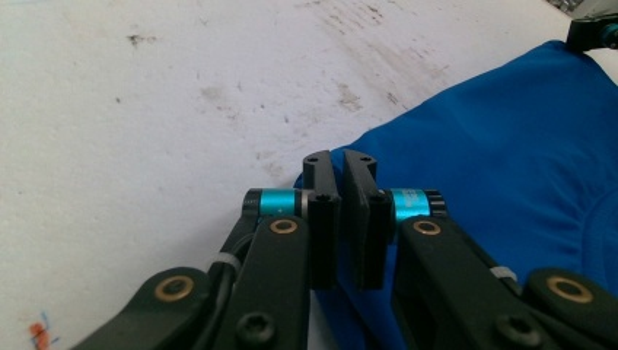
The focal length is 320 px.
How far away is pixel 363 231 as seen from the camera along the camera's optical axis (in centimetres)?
8.5

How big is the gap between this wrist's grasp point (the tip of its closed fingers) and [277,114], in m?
0.064

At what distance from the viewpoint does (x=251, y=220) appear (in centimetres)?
8.4

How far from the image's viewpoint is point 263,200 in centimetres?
8.7

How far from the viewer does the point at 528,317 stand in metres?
0.048

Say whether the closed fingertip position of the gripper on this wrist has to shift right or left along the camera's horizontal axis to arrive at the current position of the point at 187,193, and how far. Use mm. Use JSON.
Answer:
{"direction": "left", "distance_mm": 57}

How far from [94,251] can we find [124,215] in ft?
0.049

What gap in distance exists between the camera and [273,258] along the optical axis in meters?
0.063

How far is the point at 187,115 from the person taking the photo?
14.4cm

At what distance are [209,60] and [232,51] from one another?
0.016m

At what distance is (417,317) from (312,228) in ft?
0.107

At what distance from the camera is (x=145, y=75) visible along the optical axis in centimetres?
15.0

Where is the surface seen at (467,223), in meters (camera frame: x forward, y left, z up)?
(0.149, -0.075, -0.023)

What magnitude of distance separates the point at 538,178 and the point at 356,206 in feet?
0.511

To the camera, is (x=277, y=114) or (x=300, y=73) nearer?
(x=277, y=114)

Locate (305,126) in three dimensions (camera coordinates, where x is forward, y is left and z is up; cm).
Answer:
(16.1, 0.2, 2.5)

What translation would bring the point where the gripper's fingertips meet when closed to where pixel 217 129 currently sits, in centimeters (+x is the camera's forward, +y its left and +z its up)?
(3.3, 5.1, 2.3)

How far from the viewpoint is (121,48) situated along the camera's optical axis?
15.5cm

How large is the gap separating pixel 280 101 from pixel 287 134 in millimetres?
23

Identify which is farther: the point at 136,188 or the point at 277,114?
the point at 277,114

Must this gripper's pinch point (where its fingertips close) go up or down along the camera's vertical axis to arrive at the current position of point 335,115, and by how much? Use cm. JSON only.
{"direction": "up", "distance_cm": 3.4}

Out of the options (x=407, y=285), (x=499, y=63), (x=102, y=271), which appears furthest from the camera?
(x=499, y=63)

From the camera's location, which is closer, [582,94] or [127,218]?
[127,218]

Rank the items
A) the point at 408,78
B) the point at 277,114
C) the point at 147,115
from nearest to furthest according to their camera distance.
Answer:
the point at 147,115, the point at 277,114, the point at 408,78

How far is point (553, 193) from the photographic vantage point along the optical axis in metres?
0.183

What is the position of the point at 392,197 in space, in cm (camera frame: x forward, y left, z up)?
(8.9, -2.4, -0.6)

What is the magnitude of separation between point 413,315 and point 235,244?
0.146 feet
